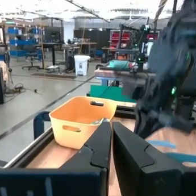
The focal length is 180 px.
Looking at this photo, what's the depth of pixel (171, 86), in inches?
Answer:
Approximately 12.4 inches.
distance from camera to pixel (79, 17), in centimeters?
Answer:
That's 523.3 centimeters.
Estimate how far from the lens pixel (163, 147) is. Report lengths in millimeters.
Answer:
Looks like 478 millimeters.
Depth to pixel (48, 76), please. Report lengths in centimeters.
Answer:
Depth: 526.7 centimeters.
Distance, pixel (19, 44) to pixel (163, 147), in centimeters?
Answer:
That's roughly 569.4 centimeters.
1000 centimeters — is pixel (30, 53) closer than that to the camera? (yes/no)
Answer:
Yes
